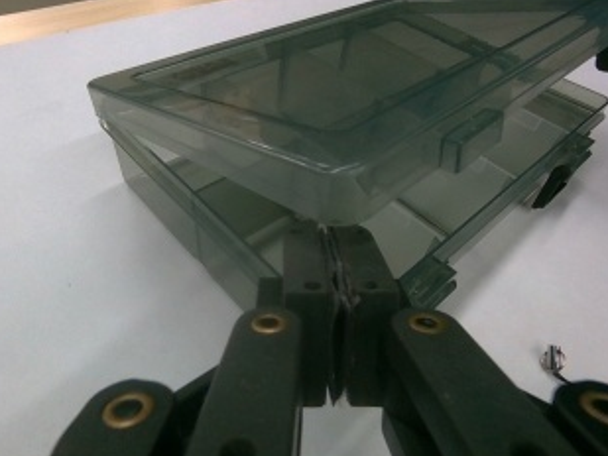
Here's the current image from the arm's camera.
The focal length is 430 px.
- the camera and the point at (18, 333) less than 30 cm apart? True or false?
= True
- Please tell me the depth of the point at (187, 91) as seen from the camera. I need it in cm. Leave out the unit.
= 16.9
- Say the depth of the point at (164, 228). I need it in cm. Leave out the unit.
= 17.5
